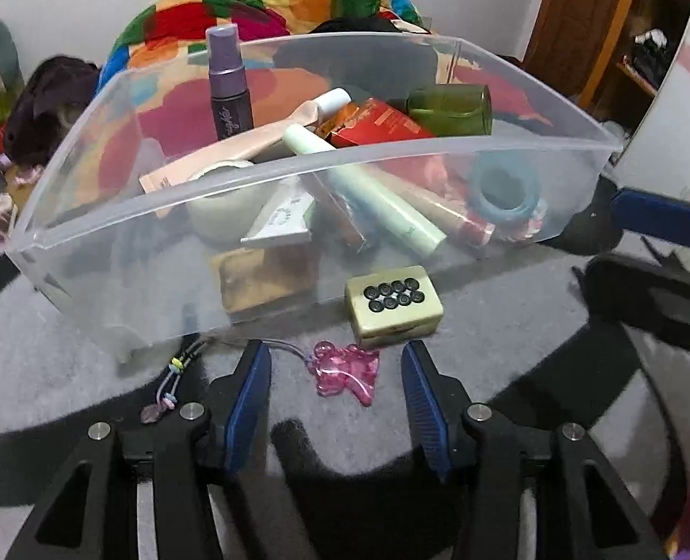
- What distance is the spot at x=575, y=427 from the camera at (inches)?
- It's roughly 2.6 in from the lens.
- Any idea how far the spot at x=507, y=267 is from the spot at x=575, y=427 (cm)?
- Estimated: 10.4 cm.
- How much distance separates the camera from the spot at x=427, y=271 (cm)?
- Looks like 14.5 cm.
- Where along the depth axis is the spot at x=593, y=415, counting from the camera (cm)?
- Maybe 10.7 cm.
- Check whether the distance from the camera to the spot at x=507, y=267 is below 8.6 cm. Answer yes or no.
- no
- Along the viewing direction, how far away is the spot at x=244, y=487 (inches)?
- 3.7 in.
